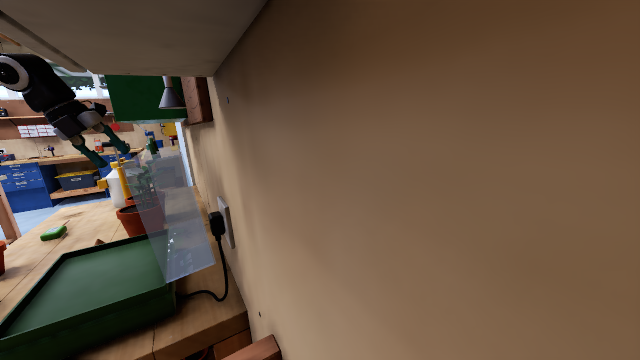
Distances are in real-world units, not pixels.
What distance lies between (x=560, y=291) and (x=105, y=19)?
24.1 centimetres

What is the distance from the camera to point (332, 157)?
0.111 meters

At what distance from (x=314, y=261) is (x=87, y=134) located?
6767 mm

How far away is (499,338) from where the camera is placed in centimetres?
6.0

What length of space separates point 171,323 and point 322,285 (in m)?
0.461

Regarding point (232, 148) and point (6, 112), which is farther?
point (6, 112)

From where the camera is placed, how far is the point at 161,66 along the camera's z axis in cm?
27.0

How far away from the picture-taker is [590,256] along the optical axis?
44 millimetres

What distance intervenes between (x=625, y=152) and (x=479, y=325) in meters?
0.051

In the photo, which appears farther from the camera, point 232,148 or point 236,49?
point 232,148

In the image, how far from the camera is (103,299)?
0.450m

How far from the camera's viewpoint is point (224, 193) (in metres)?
0.454

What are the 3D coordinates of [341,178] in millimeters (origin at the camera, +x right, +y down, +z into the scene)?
(10, -1, 108)

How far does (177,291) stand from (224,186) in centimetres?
29.7

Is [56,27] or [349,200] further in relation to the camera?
[56,27]

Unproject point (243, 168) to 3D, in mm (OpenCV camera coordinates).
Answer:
(-87, -13, 276)

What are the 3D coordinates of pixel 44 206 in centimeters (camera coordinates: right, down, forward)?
(-496.1, 47.7, 435.1)

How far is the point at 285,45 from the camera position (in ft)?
0.433

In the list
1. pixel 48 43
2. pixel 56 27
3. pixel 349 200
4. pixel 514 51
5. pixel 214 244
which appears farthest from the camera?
pixel 214 244

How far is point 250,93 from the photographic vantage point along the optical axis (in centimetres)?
20.2

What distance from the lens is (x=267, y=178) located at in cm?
20.4

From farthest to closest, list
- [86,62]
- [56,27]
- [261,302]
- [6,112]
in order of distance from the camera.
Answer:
[6,112] → [261,302] → [86,62] → [56,27]

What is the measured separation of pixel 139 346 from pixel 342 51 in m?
0.554
